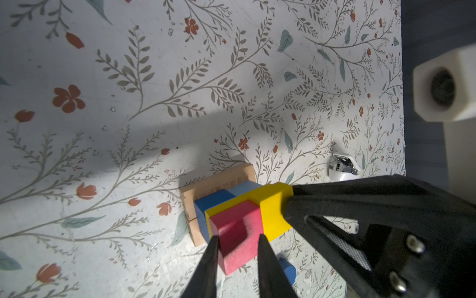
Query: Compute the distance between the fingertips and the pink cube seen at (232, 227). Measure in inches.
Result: About 0.4 inches
